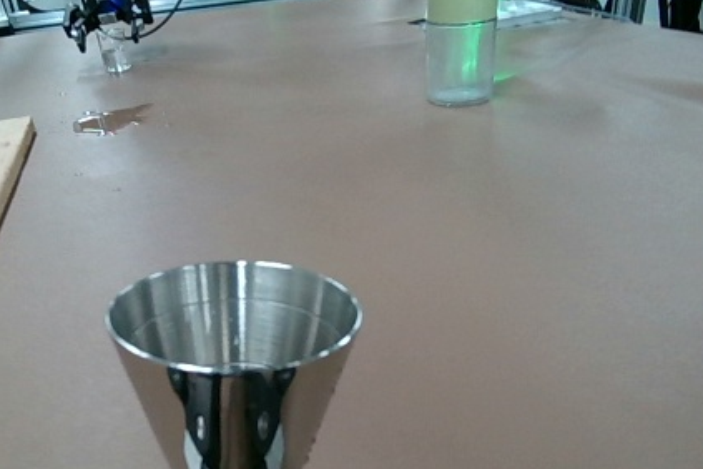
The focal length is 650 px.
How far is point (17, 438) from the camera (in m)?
0.288
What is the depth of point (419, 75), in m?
0.826
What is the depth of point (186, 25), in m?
1.486
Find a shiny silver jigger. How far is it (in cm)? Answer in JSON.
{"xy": [233, 350], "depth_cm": 14.9}
